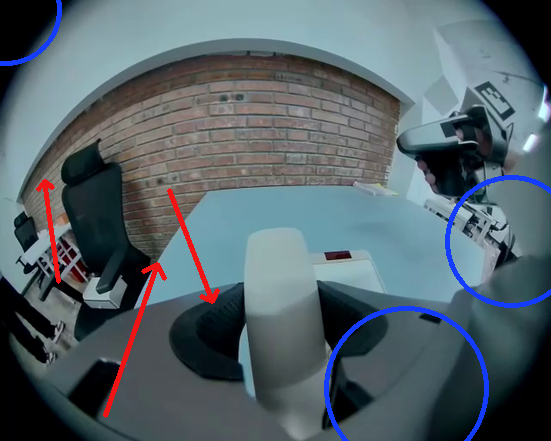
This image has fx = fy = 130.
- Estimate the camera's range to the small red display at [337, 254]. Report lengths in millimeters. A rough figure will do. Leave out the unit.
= 165
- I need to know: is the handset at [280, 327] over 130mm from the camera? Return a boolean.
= false
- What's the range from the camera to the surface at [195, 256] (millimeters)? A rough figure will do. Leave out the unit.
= 242
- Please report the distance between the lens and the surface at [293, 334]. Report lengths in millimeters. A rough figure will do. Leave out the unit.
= 65
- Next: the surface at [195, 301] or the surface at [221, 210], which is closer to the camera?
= surface at [195, 301]
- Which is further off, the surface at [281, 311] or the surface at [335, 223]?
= surface at [335, 223]
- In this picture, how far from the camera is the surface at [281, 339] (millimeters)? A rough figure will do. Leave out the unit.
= 64
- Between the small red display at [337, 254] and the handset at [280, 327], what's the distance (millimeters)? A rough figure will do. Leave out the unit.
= 127
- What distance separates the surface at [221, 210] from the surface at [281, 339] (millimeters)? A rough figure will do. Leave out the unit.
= 425
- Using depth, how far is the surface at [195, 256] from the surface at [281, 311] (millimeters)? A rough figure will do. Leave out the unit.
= 246
